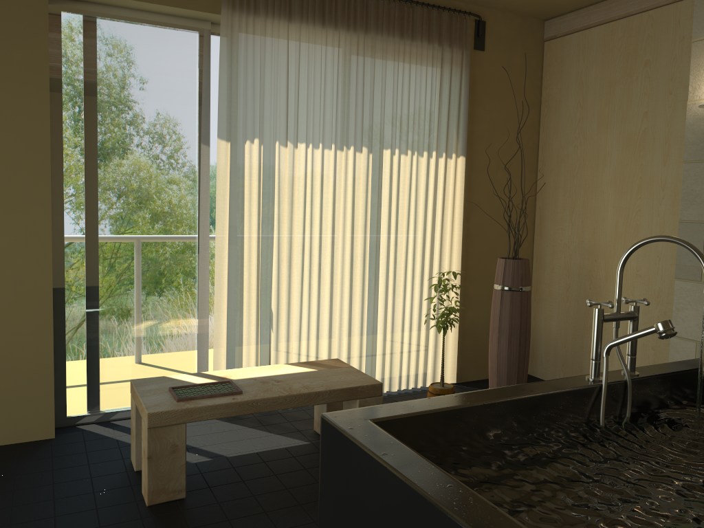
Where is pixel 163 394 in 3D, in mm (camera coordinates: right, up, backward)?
(-847, -629, -2736)

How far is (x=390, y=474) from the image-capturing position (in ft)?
4.05

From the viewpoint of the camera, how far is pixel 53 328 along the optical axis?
3.32m

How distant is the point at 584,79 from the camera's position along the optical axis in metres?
4.18

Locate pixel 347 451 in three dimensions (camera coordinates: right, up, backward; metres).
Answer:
(-0.01, -0.45, -1.41)

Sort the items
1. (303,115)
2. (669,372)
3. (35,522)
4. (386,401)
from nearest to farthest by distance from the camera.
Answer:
(669,372)
(35,522)
(303,115)
(386,401)

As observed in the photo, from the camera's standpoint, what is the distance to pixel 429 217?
13.5ft

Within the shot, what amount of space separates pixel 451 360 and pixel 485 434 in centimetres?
270

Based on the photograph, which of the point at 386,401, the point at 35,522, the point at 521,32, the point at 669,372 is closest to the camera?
the point at 669,372

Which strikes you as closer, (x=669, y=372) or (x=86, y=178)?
(x=669, y=372)

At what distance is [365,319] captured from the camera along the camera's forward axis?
396 cm

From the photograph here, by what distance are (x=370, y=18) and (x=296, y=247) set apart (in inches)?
59.1

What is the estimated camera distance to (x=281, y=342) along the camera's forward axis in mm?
3712

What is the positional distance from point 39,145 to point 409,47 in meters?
2.28

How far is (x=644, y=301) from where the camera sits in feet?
6.34

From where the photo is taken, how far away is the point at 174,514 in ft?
8.13

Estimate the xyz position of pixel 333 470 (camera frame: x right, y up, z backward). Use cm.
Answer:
(-4, -52, -147)

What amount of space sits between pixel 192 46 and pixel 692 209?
288cm

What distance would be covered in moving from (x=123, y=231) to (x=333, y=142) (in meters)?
1.35

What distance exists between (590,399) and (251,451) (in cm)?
186

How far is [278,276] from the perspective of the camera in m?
3.68

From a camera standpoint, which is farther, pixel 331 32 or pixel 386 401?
pixel 386 401

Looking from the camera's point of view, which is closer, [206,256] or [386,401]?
[206,256]
